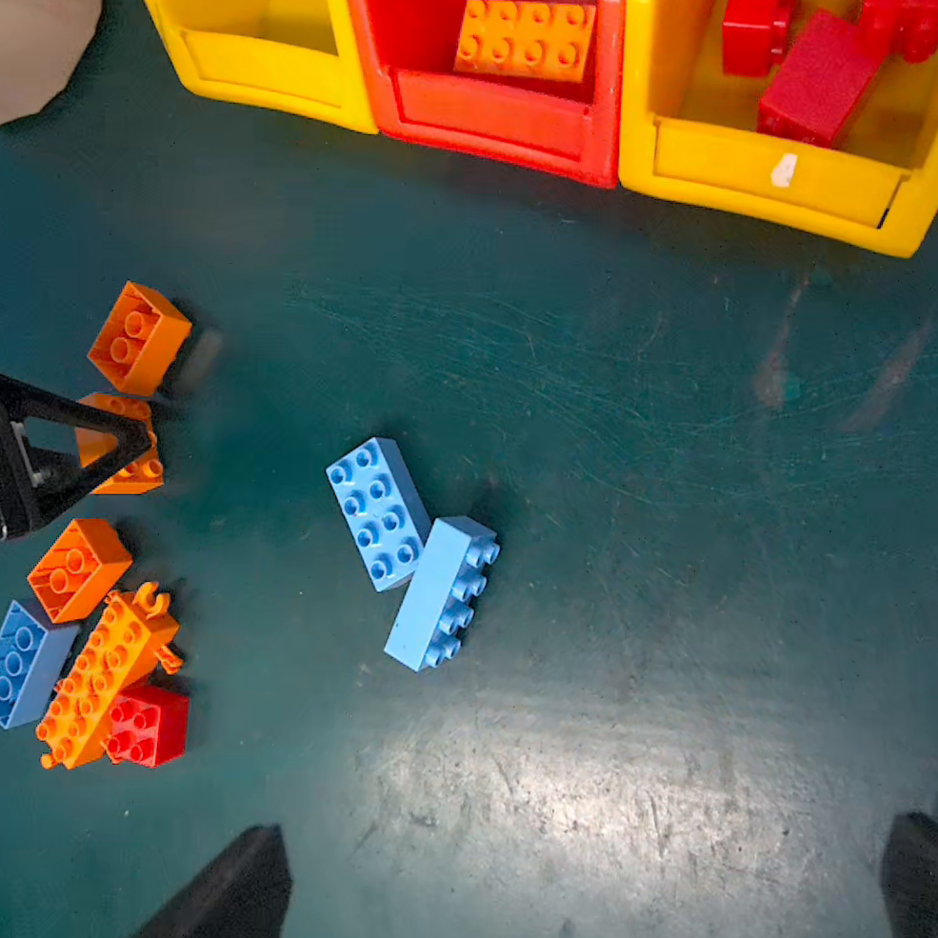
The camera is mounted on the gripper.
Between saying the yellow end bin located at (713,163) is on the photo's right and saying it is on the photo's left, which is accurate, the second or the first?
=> the first
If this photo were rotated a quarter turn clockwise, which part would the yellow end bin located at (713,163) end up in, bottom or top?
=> bottom
